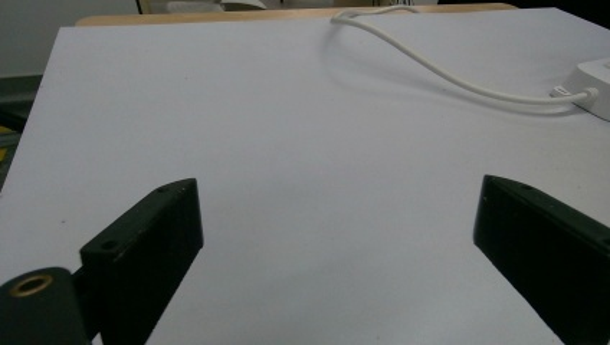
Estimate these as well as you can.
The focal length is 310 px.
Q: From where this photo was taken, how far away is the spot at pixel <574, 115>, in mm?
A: approx. 310 mm
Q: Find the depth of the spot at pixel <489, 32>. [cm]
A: approx. 46 cm
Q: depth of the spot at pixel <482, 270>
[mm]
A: approx. 177 mm
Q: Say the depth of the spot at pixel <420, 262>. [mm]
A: approx. 177 mm
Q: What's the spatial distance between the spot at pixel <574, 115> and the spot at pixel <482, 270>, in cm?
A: approx. 24 cm
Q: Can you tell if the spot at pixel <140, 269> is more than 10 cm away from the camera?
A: no
